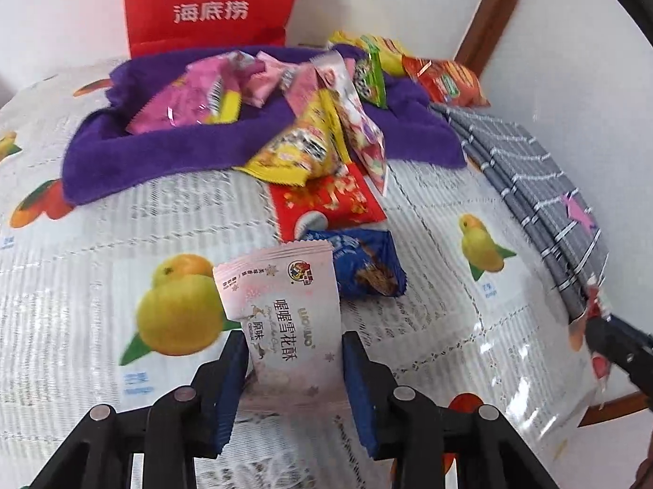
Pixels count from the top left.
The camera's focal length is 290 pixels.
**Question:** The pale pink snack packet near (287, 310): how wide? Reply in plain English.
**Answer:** The real width of the pale pink snack packet near (287, 310) is roughly 0.038 m.

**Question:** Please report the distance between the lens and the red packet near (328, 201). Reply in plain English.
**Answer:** The depth of the red packet near (328, 201) is 0.187 m.

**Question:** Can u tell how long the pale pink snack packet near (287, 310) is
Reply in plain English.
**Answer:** In the real world, the longest dimension of the pale pink snack packet near (287, 310) is about 0.069 m.

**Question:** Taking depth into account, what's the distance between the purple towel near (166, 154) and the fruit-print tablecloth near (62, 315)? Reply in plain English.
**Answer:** The distance from the purple towel near (166, 154) to the fruit-print tablecloth near (62, 315) is 0.132 m.

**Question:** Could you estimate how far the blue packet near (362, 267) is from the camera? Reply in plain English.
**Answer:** The blue packet near (362, 267) appears at a camera distance of 0.167 m.

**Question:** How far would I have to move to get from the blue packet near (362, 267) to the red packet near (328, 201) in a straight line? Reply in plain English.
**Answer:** The blue packet near (362, 267) and the red packet near (328, 201) are 0.051 m apart.

